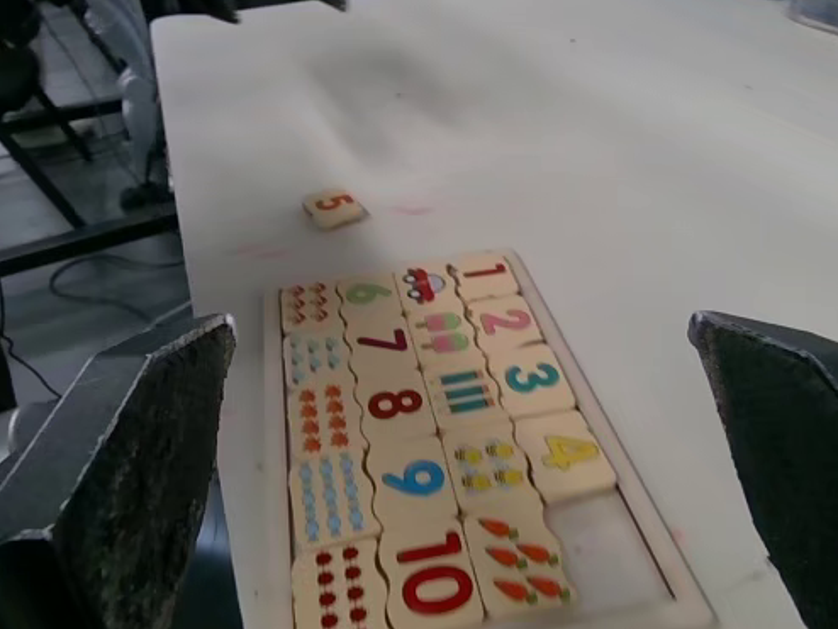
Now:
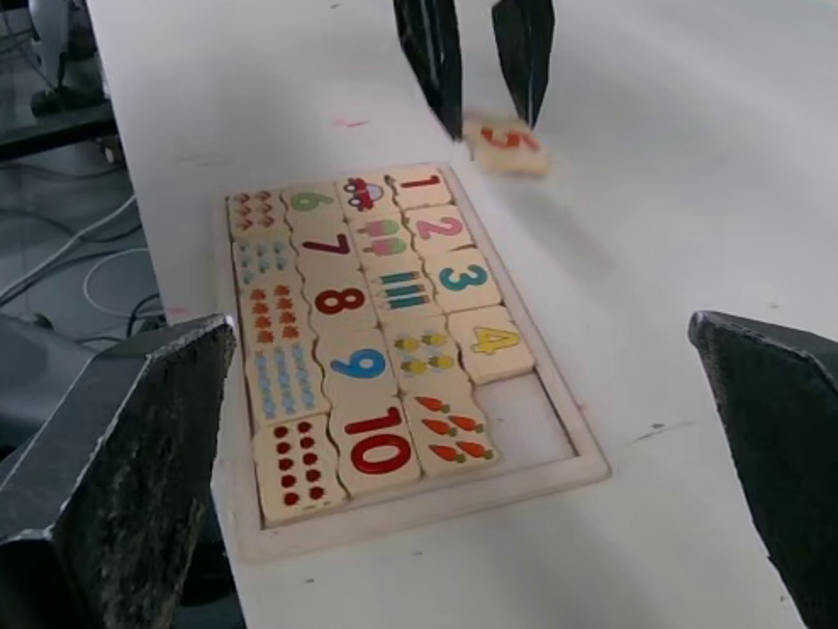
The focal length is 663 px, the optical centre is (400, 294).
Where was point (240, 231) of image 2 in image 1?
[291, 326]
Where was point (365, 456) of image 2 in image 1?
[419, 593]
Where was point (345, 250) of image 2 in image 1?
[402, 346]
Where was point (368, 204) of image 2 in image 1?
[429, 296]
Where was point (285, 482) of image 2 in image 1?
[326, 622]
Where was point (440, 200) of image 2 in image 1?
[506, 291]
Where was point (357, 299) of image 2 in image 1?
[413, 402]
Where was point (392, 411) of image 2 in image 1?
[451, 536]
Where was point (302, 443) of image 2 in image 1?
[347, 573]
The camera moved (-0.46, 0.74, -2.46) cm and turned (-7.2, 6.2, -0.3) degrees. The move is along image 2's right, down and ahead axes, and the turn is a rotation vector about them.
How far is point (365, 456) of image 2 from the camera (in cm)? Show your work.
Same point in image 1: (419, 593)
Lens distortion: small
With the camera's turn undone = (419, 593) rotated by (7.2, -6.2, 0.3) degrees = (347, 498)
Parallax in y = 498 − 456 = 42 px
Pixels from centre = 498 − 294 = 204 px
Depth = (focal length × move down − pixels from centre × move ahead) ÷ parallax = (663 × 0.74 − 204 × (-2.46)) ÷ 42 = (490.62 − (-501.84)) ÷ 42 = 992.46 ÷ 42 = 23.6 cm
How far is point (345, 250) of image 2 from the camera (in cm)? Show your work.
Same point in image 1: (402, 346)
Lens distortion: small
With the camera's turn undone = (402, 346) rotated by (7.2, -6.2, 0.3) degrees = (330, 262)
Parallax in x = 330 − 345 = -15 px
Pixels from centre = 330 − 400 = -70 px
Depth = (focal length × move right − pixels from centre × move ahead) ÷ parallax = (663 × (-0.46) − (-70) × (-2.46)) ÷ (-15) = (-304.98 − 172.2) ÷ (-15) = -477.18 ÷ (-15) = 31.8 cm
